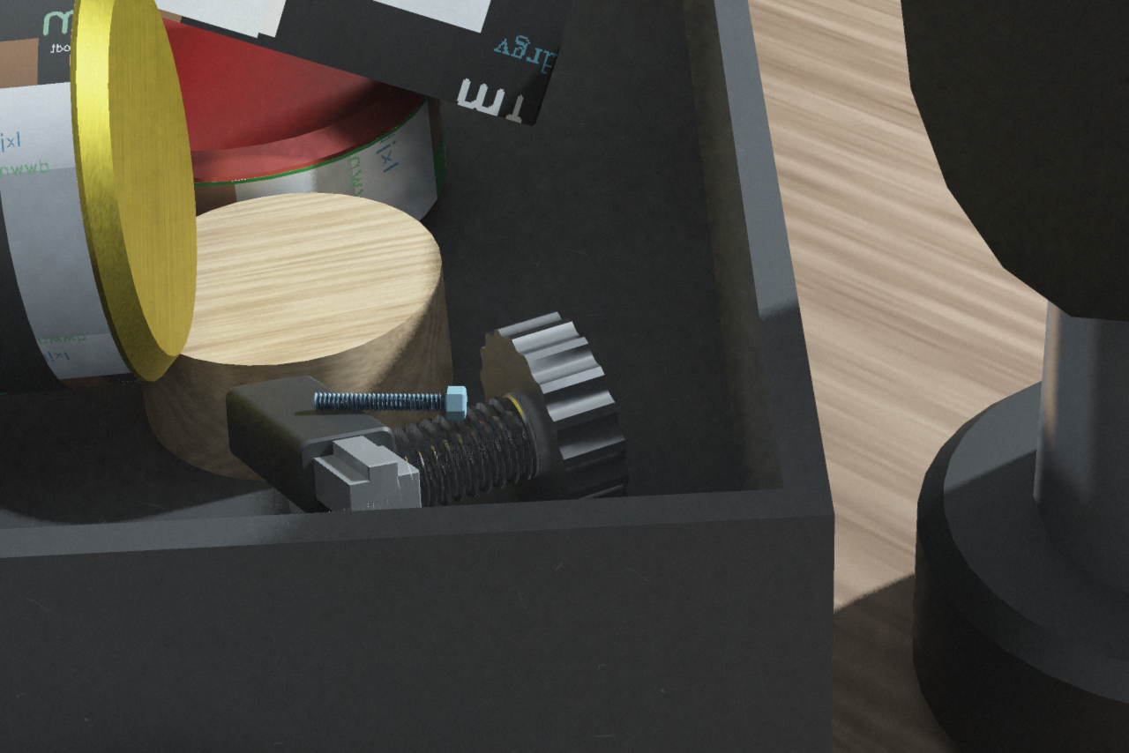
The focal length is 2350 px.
<question>Which is further off, the plug at column 317, row 449 or the cylinder at column 303, row 316? Answer in a sentence.</question>
<answer>The cylinder is farther.</answer>
<question>Which is nearer to us in this shot, the spot at column 376, row 76 or the bolt at column 377, row 402? Answer in a sentence.</question>
<answer>I'd say the bolt at column 377, row 402.</answer>
<question>camera to the spot at column 154, row 696 distance pls
(Unit: mm) Answer in a sentence.</question>
<answer>The depth is 321 mm.</answer>
<question>The spot at column 77, row 13 vs the spot at column 1046, row 71, which is nearer the lens? Answer in a sentence.</question>
<answer>It looks like the spot at column 1046, row 71 is nearer.</answer>
<question>What distance is there between the spot at column 105, row 159 and the spot at column 77, row 13, in mm? Answer in a sentence.</question>
<answer>It's about 25 mm.</answer>
<question>Next: the spot at column 105, row 159 or the spot at column 264, row 317, which is closer to the camera? Answer in a sentence.</question>
<answer>The spot at column 105, row 159 is closer to the camera.</answer>
<question>How far from the plug at column 317, row 449 is the cylinder at column 303, row 316, in mm? Tell me briefly.</question>
<answer>Straight line: 73 mm.</answer>
